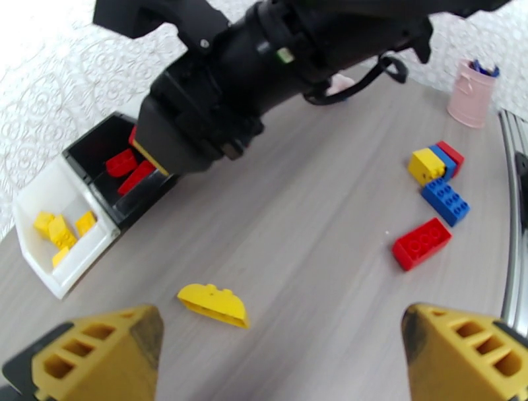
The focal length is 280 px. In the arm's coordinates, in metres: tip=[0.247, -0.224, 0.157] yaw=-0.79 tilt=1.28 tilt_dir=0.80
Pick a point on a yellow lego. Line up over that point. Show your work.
Yellow lego: pixel (222, 305)
Spot straight below the gripper: (290, 374)
Gap right in the image ≈ -0.055 m
Gap up in the image ≈ 0.056 m
Image right, in the arm's axes = (cos(yaw), sin(yaw)) = (cos(-0.79), sin(-0.79)) = (0.704, -0.710)
Image up, in the arm's axes = (-sin(yaw), cos(yaw)) = (0.710, 0.704)
Move = gap right × image right + gap up × image up = -0.055 × (0.704, -0.710) + 0.056 × (0.710, 0.704) = (0.001, 0.078) m
Target = tip + move = (0.247, -0.224) + (0.001, 0.078) = (0.248, -0.146) m
Distance to move = √(0.001² + 0.078²) = 0.078 m
Lined up before the move (within 0.02 m)? 0.078 ≥ 0.02, so no
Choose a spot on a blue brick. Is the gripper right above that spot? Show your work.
Blue brick: pixel (437, 192)
Spot straight below the gripper: (290, 374)
Gap right in the image ≈ 0.189 m
Gap up in the image ≈ 0.179 m
Image right, in the arm's axes = (cos(yaw), sin(yaw)) = (cos(-0.79), sin(-0.79)) = (0.704, -0.710)
Image up, in the arm's axes = (-sin(yaw), cos(yaw)) = (0.710, 0.704)
Move = gap right × image right + gap up × image up = 0.189 × (0.704, -0.710) + 0.179 × (0.710, 0.704) = (0.260, -0.008) m
Target = tip + move = (0.247, -0.224) + (0.260, -0.008) = (0.507, -0.232) m
Distance to move = √(0.260² + (-0.008)²) = 0.260 m
Lined up (within 0.02 m)? 0.260 ≥ 0.02, so no
